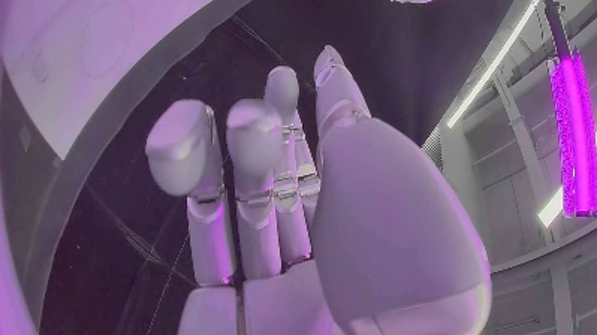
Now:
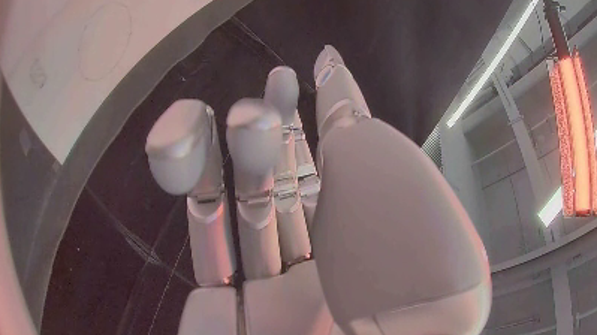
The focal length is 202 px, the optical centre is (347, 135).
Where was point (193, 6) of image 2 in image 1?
[195, 5]
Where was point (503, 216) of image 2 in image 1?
[503, 216]
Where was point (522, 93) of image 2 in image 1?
[523, 94]
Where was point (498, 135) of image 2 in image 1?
[499, 135]
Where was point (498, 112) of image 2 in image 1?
[499, 113]
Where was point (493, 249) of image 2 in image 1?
[493, 249]
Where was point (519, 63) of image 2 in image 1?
[520, 64]
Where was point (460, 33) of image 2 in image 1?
[460, 34]
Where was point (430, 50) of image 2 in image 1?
[430, 50]
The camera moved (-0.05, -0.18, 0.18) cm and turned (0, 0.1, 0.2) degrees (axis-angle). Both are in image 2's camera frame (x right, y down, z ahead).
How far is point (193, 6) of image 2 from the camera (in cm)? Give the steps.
In image 1: (195, 5)
Lens distortion: too large to triangulate
Depth by eye: about 20.8 cm
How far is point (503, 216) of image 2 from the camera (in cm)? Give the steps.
In image 1: (503, 216)
Lens distortion: too large to triangulate
Depth by eye: about 206.9 cm
